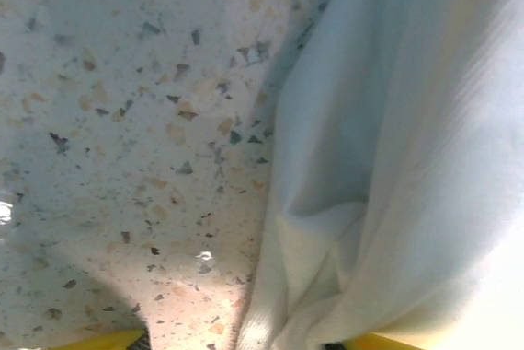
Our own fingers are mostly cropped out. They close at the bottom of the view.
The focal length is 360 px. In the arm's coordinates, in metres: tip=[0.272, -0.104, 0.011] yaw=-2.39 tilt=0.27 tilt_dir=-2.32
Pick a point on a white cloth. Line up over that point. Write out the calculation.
White cloth: at (393, 238)
Going straight down, the gripper lands at: (233, 338)
Offset right in the image ≈ 0.036 m
Offset up in the image ≈ 0.030 m
Image right, in the arm's axes = (cos(yaw), sin(yaw)) = (cos(-2.39), sin(-2.39)) = (-0.731, -0.683)
Image up, in the arm's axes = (-sin(yaw), cos(yaw)) = (0.683, -0.731)
Move = offset right · image right + offset up · image up = 0.036 · (-0.731, -0.683) + 0.030 · (0.683, -0.731) = (-0.006, -0.047) m
New position = tip + move = (0.272, -0.104) + (-0.006, -0.047) = (0.266, -0.151) m
Distance to move = √((-0.006)² + (-0.047)²) = 0.047 m
Lined up before the move (within 0.02 m)? 0.047 ≥ 0.02, so no
